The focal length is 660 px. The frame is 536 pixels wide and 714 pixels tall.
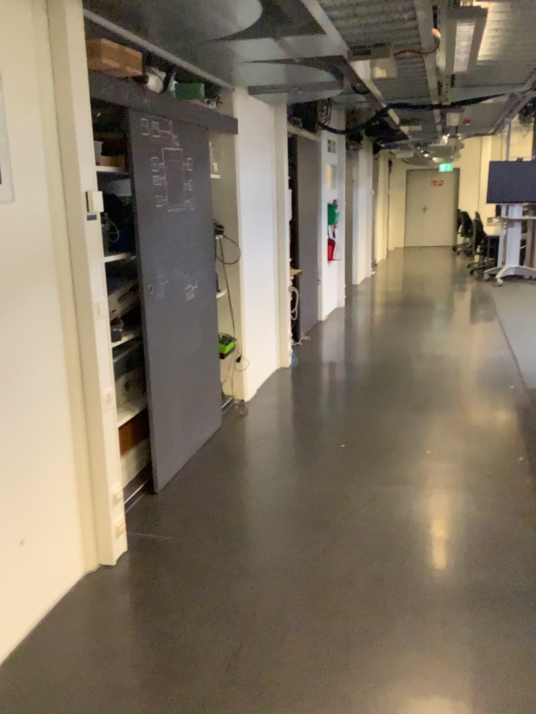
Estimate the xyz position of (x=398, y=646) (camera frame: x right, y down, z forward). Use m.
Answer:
(0.44, 0.97, 2.23)

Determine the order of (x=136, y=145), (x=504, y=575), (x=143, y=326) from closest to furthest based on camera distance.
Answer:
(x=504, y=575) < (x=136, y=145) < (x=143, y=326)

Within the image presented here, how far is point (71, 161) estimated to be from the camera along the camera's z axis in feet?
7.91

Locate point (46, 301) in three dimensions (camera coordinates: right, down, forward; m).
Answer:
(-0.80, -0.20, 2.39)

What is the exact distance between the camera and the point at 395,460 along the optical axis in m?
3.76

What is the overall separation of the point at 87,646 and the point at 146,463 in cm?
136

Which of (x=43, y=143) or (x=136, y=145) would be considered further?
(x=136, y=145)

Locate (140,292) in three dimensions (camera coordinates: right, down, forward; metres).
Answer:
(-0.63, -0.32, 3.23)

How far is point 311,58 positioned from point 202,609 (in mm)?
2696

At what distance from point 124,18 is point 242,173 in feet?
6.80

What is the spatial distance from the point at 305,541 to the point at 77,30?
222cm

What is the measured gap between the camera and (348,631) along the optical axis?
2.31m

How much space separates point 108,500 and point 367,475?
1.45m

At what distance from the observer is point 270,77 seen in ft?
12.6

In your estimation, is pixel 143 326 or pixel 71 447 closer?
pixel 71 447

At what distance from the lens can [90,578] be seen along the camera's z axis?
2677 millimetres

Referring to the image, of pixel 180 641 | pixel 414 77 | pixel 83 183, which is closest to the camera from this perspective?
pixel 180 641

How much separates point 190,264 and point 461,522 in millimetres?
1988

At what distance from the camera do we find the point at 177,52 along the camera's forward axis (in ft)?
10.2

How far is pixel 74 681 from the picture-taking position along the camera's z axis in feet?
6.92

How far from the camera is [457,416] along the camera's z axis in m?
4.42

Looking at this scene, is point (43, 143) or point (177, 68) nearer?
point (43, 143)

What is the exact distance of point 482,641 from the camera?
88.6 inches
